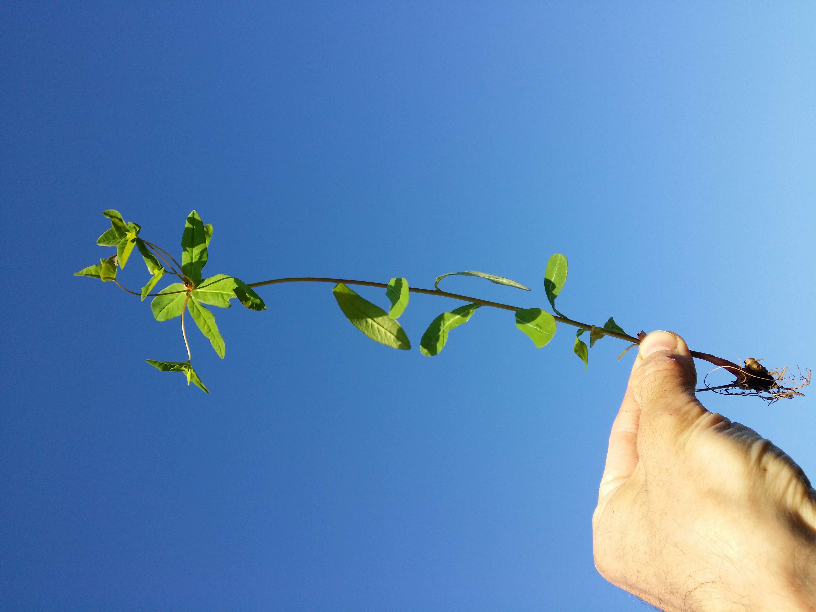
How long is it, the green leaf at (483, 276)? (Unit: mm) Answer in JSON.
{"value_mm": 49}
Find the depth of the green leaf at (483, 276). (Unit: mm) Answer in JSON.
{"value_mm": 306}
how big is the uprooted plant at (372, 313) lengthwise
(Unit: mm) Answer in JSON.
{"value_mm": 347}
